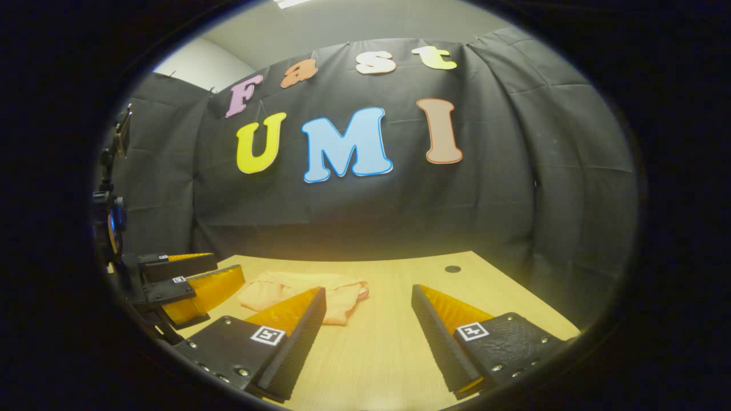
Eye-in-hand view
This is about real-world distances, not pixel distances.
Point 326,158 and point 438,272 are 61.1cm apart.
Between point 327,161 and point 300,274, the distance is 48.0cm.
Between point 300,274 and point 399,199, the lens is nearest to point 300,274.
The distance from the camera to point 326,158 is 68.0cm.
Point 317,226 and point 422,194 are 42.5cm apart.
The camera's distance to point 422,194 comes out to 64.7cm.
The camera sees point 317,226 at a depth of 69.7cm.
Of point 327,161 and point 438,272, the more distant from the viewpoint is point 327,161.
